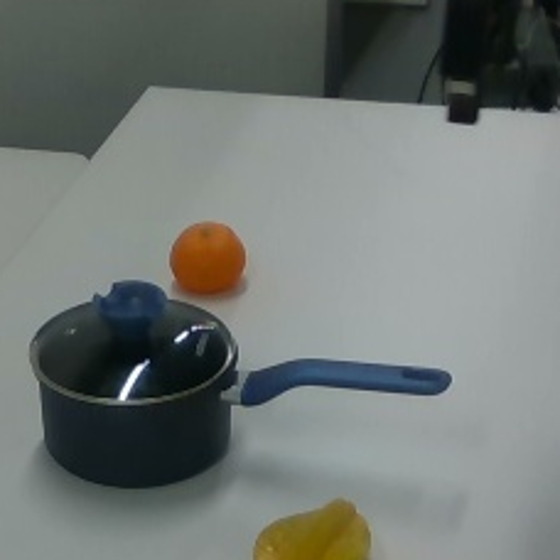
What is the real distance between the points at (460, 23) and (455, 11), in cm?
1.1
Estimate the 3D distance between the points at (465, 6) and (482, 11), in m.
0.01
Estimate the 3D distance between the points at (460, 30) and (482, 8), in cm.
2.0
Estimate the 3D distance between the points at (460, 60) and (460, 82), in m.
0.02
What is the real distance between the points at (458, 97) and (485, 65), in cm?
2.8
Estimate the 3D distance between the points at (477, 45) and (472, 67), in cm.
1.5
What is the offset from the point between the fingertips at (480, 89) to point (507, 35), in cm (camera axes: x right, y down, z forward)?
2.2, -4.2, 1.1
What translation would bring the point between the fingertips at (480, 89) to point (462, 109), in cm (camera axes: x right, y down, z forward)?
-2.4, 2.5, -4.4
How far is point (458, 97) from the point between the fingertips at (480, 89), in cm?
6.1
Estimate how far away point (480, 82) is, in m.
1.01
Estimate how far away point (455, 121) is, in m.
1.03
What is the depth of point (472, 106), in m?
1.02
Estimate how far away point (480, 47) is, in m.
0.97
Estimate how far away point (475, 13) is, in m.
0.96
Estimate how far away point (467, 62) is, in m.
0.98
